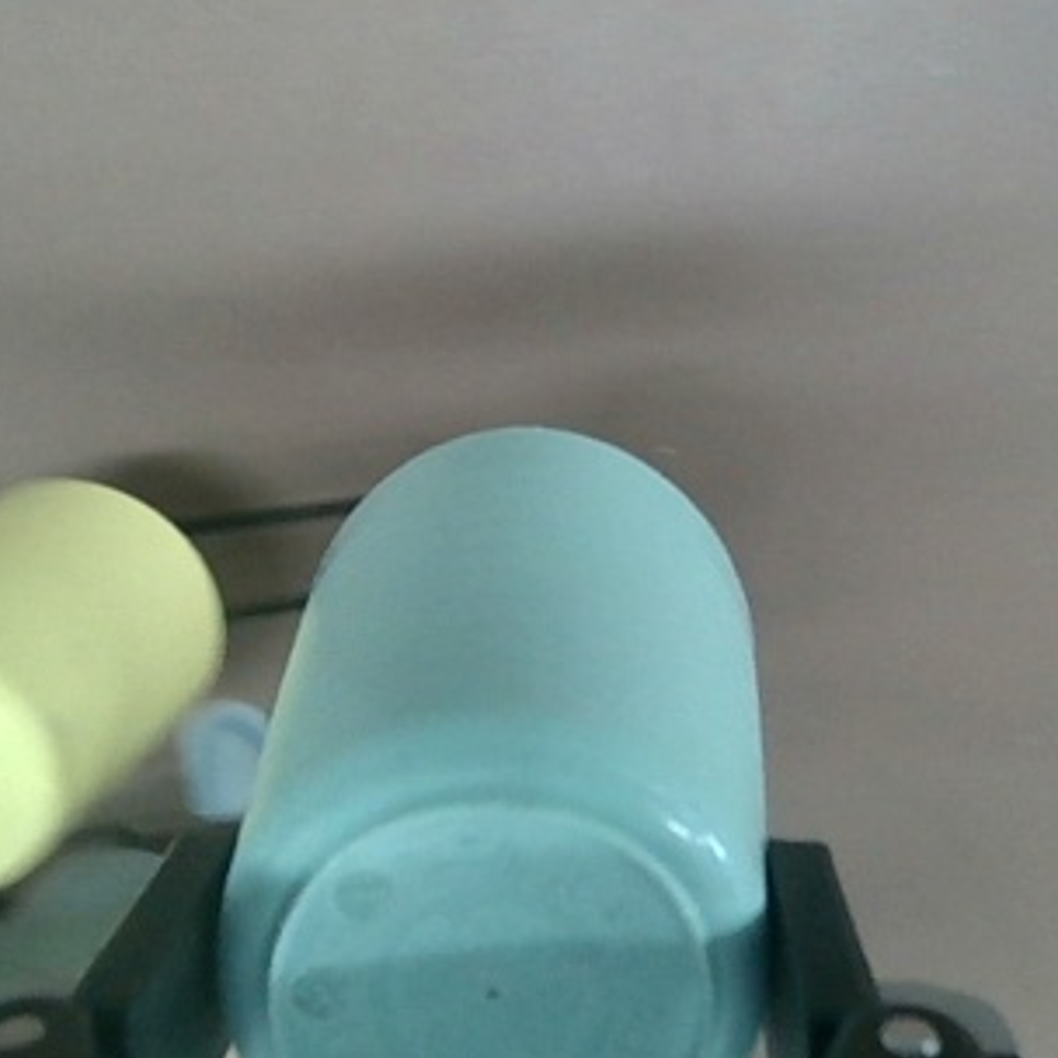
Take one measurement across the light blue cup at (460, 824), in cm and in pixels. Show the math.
Actual size ≈ 5.6 cm
Edge pixels: (245, 824), (763, 824)
Size in pixels = 763 − 245 = 518 px
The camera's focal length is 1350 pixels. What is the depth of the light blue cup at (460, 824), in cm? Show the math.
Distance from the camera = focal length × actual size / size in pixels = 1350 × 5.6 / 518 = 14.6 cm
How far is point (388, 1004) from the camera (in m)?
0.140
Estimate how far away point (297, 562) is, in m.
0.424
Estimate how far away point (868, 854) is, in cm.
44.4
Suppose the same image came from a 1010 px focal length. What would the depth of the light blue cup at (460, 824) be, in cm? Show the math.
Distance from the camera = focal length × actual size / size in pixels = 1010 × 5.6 / 518 = 10.9 cm
